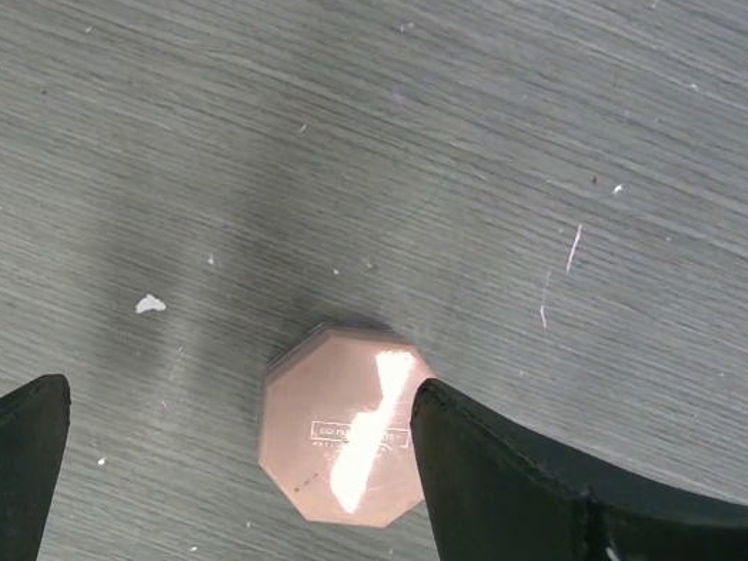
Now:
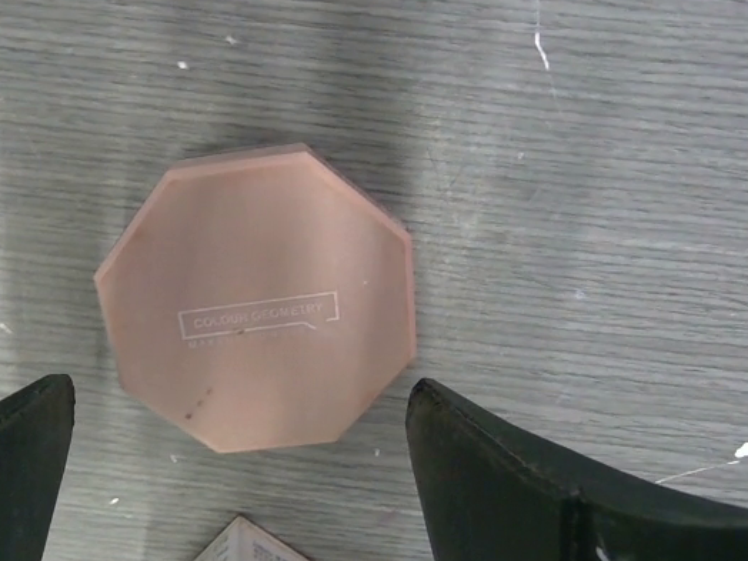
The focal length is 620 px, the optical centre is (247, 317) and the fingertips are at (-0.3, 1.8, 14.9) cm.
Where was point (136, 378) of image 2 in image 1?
[271, 458]
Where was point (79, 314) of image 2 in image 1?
[222, 408]
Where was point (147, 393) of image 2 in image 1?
[275, 469]
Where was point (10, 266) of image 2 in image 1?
[184, 364]
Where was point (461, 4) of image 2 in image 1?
[504, 280]
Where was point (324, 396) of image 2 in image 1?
[384, 495]
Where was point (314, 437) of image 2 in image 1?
[371, 522]
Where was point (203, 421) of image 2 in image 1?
[304, 495]
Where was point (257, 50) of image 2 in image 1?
[382, 275]
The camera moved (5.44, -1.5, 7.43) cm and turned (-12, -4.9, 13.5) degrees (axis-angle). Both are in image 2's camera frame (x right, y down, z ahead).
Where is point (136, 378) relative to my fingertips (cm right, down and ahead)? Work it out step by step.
Match in image 1: (271, 458)
Lens distortion: small
With the camera's turn undone = (271, 458) rotated by (12, 4.9, -13.5) degrees = (340, 312)
Disparity in x = 340 − 136 = 204 px
Pixels from centre = 340 − 247 = 93 px
Depth = (focal length × move right − pixels from centre × move ahead) / disparity = (620 × 5.44 − 93 × 7.43) / 204 = (3372.8 − 690.99) / 204 = 2681.81 / 204 = 13.1 cm
Right of the camera = (x − centre x) × depth / focal length = (136 − 247) × 13.1 / 620 = -2.3 cm
Down from the camera = (y − centre y) × depth / focal length = (378 − 317) × 13.1 / 620 = 1.3 cm
From the fingertips = (right, down, depth) − fingertips = (-2.3, 1.3, 13.1) − (-0.3, 1.8, 14.9) = (-2.0, -0.5, -1.8) cm
Is that point where the fingertips would close? maybe
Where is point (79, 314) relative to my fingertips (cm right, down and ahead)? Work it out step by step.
Match in image 1: (222, 408)
Lens distortion: small
With the camera's turn undone = (222, 408) rotated by (12, 4.9, -13.5) degrees = (281, 276)
Disparity in x = 281 − 79 = 202 px
Pixels from centre = 281 − 247 = 34 px
Depth = (focal length × move right − pixels from centre × move ahead) / disparity = (620 × 5.44 − 34 × 7.43) / 202 = (3372.8 − 252.62) / 202 = 3120.18 / 202 = 15.4 cm
Right of the camera = (x − centre x) × depth / focal length = (79 − 247) × 15.4 / 620 = -4.2 cm
Down from the camera = (y − centre y) × depth / focal length = (314 − 317) × 15.4 / 620 = -0.1 cm
From the fingertips = (right, down, depth) − fingertips = (-4.2, -0.1, 15.4) − (-0.3, 1.8, 14.9) = (-3.9, -1.9, 0.5) cm
Is that point where the fingertips would close? no
